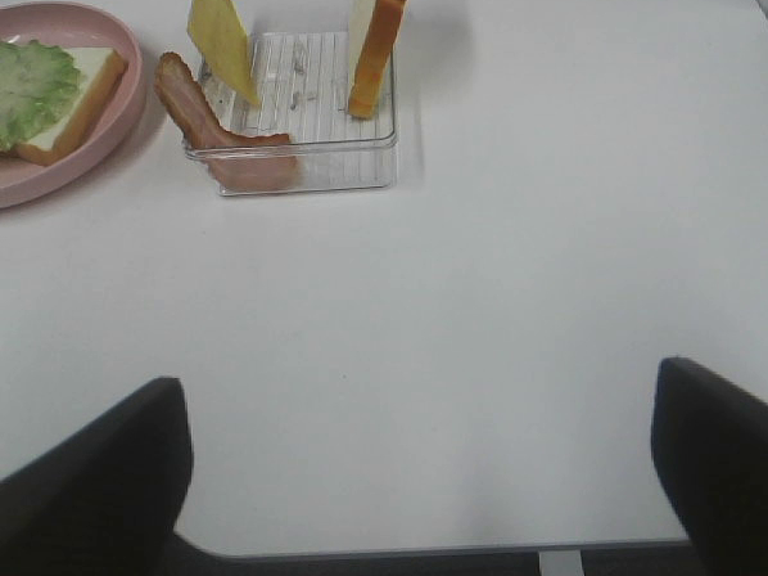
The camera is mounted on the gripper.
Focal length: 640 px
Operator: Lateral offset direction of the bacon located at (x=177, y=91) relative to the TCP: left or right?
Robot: left
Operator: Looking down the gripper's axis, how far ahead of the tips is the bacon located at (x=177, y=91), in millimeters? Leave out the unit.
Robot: 297
